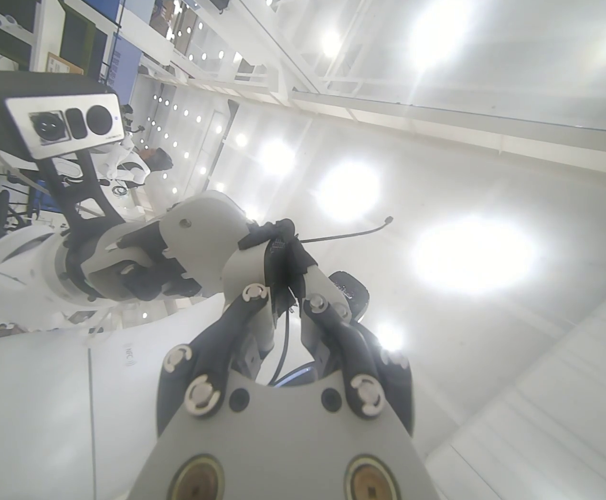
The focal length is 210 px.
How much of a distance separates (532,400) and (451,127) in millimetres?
2187

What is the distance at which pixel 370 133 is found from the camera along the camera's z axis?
2.930 metres

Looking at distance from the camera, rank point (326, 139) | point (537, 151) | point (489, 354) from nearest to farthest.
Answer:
point (537, 151) → point (489, 354) → point (326, 139)

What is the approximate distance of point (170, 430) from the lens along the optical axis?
0.055 meters

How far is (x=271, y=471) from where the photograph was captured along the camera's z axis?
0.051m

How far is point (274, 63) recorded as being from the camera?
2.647 m

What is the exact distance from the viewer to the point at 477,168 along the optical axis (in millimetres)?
2252

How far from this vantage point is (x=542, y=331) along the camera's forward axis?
185.6 cm

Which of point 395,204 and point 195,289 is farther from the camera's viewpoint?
point 395,204

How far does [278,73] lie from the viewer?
2.778 meters

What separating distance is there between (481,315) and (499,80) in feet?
7.393

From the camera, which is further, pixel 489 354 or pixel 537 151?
pixel 489 354

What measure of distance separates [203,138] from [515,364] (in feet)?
22.634

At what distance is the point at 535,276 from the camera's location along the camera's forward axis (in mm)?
1897

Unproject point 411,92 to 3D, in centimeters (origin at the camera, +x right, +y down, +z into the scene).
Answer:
(118.0, -173.5, 241.1)

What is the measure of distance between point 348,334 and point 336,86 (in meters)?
3.857

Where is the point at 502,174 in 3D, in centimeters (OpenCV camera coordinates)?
(187.1, -72.0, 212.7)

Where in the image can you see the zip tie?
[345,235]
